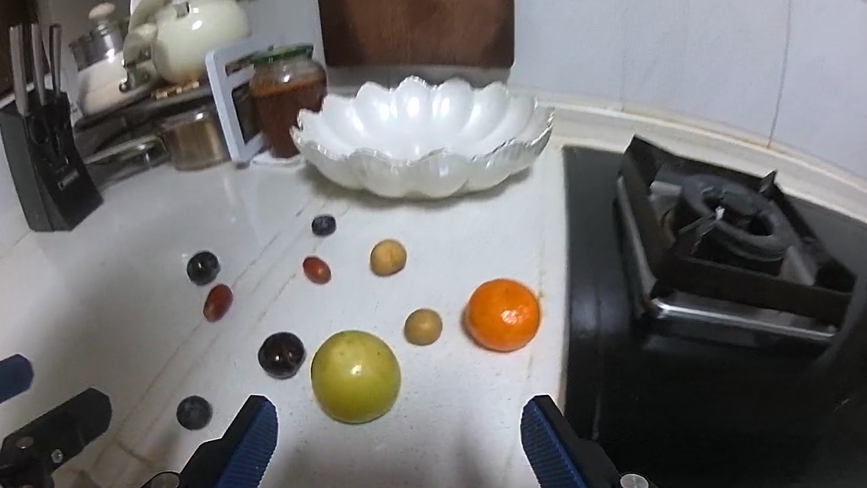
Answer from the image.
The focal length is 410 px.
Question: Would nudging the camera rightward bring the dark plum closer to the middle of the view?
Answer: No.

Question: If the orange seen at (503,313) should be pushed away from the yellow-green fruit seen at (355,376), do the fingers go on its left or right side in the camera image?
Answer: Left.

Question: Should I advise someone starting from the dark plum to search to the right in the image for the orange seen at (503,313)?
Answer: Yes.

